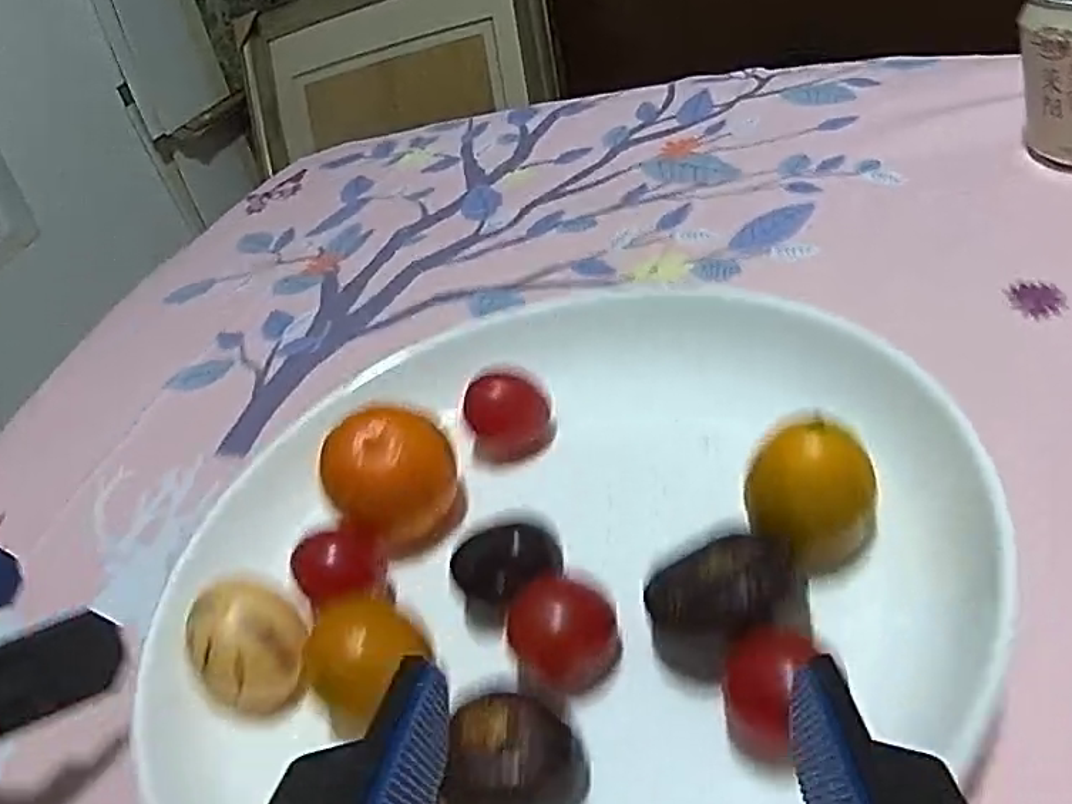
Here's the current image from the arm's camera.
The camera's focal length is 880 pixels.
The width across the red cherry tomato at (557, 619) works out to three centimetres.
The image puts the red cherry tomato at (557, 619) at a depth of twenty-two centimetres.
